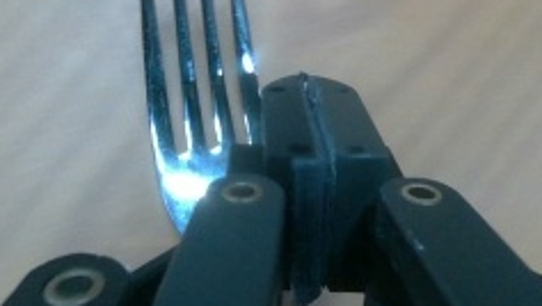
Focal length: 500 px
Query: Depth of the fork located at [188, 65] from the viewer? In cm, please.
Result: Approx. 10.6 cm
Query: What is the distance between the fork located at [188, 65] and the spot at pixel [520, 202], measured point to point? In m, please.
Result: Approx. 0.084 m
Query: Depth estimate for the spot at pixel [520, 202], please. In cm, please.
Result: Approx. 11.9 cm
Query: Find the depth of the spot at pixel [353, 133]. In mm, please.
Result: Approx. 87 mm
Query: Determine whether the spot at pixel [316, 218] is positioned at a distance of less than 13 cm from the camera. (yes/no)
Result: Yes
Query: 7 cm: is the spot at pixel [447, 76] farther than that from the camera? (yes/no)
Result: Yes
